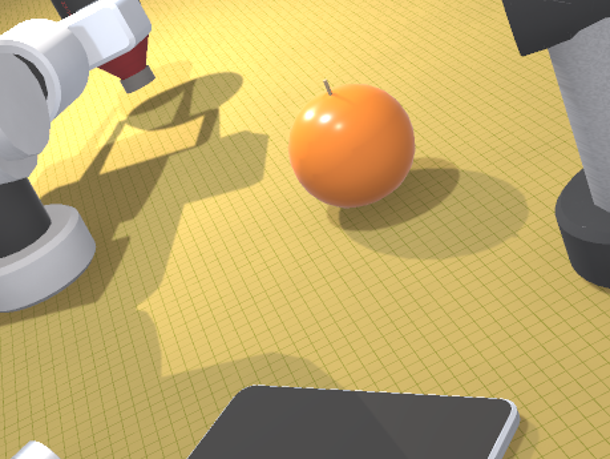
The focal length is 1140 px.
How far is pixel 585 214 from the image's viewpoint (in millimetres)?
552

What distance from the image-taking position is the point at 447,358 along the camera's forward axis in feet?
1.826

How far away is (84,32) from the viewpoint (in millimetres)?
877

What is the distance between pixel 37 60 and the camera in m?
0.816

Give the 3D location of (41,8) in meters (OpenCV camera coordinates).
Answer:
(-0.365, -0.306, 1.594)

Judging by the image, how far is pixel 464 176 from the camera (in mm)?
709

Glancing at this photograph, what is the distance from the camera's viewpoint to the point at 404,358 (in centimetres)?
57.0

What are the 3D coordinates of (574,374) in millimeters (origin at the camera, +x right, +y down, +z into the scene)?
(121, 65, 510)

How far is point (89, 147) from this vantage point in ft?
3.359

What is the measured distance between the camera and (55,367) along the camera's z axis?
70.0 cm

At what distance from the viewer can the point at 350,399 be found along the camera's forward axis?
0.544 m
